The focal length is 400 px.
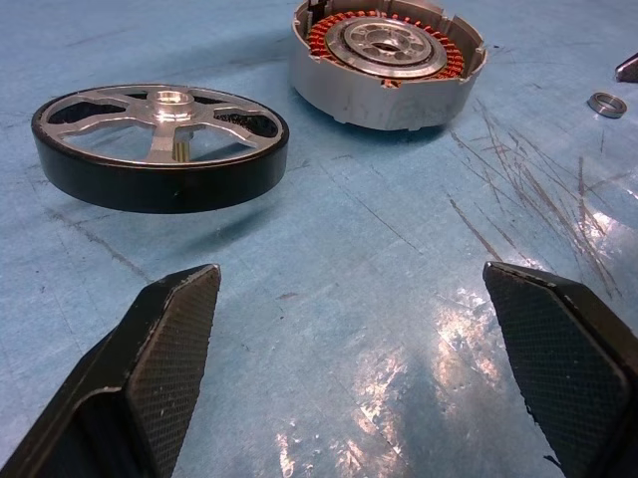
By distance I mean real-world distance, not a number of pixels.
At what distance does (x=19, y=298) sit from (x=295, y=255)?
0.293 ft

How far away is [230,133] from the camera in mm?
135

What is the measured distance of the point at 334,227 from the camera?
0.505 ft

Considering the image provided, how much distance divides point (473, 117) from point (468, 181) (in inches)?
2.16

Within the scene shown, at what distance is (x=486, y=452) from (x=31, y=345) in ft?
0.442

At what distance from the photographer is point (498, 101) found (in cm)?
22.6

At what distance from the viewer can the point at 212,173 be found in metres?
0.116

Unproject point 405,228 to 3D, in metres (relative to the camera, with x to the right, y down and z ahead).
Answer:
(0.035, -0.005, 0.158)

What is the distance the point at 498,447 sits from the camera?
0.362ft

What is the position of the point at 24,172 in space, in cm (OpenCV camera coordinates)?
(-11.7, -2.8, 15.5)

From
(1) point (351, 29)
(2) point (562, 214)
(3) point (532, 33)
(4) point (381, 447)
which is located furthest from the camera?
(3) point (532, 33)

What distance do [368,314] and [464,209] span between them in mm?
69

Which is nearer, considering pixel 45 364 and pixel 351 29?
pixel 45 364

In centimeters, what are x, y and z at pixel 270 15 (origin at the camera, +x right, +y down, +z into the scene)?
(-3.1, -15.2, 26.1)

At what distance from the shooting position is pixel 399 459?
10.6 cm

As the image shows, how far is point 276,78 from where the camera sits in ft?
0.706

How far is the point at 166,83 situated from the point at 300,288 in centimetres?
13.9

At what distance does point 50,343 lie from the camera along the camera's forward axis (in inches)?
4.54

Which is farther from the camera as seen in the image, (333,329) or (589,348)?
(333,329)

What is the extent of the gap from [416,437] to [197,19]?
0.262 meters

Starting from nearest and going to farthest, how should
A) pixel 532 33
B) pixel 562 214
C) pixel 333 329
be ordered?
pixel 333 329 < pixel 562 214 < pixel 532 33

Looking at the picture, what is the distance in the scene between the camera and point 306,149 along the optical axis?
0.594 ft

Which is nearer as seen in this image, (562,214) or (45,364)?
(45,364)
